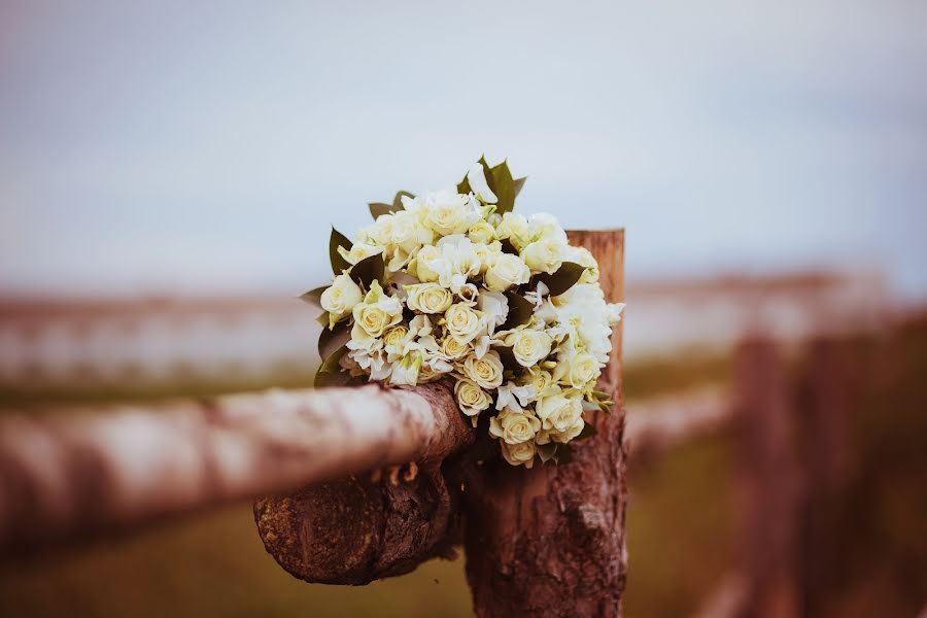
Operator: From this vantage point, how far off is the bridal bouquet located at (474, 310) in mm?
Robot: Maybe 852 mm.
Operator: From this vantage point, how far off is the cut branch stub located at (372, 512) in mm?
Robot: Maybe 826 mm.
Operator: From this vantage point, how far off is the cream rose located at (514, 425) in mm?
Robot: Maybe 874 mm.
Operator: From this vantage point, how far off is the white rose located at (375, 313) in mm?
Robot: Maybe 850 mm.
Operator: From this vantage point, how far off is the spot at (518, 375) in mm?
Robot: Maybe 881 mm.
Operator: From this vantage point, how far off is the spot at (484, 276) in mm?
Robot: Maybe 873 mm.
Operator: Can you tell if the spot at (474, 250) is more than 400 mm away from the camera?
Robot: yes
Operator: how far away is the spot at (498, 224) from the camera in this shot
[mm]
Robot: 909 mm.
